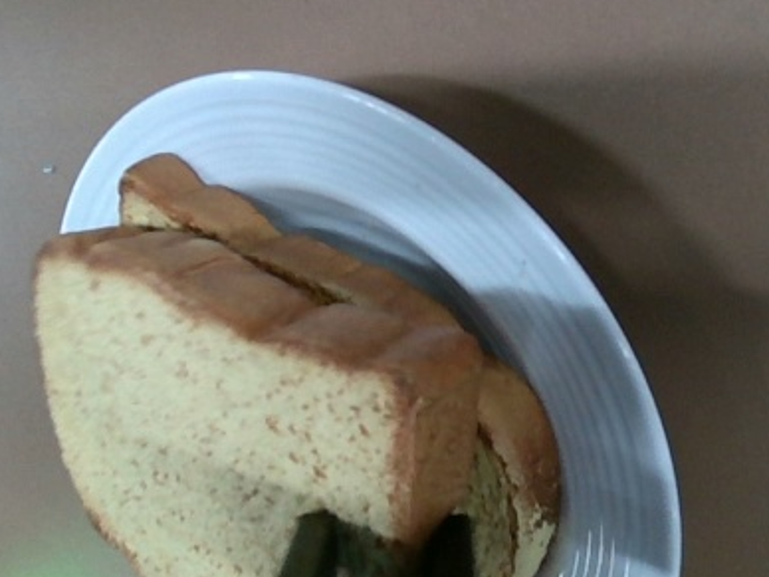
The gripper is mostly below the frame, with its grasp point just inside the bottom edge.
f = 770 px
I need the distance between the fingertips and the plate at (341, 167). Give it in metres. -> 0.090
